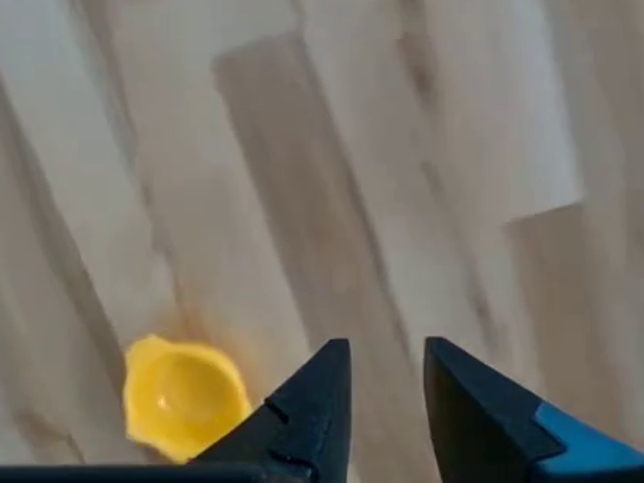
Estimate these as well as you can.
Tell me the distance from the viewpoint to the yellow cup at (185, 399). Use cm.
Approximately 23.3 cm
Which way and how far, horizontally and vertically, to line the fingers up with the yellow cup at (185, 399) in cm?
8.4 cm to the left, 8.1 cm down
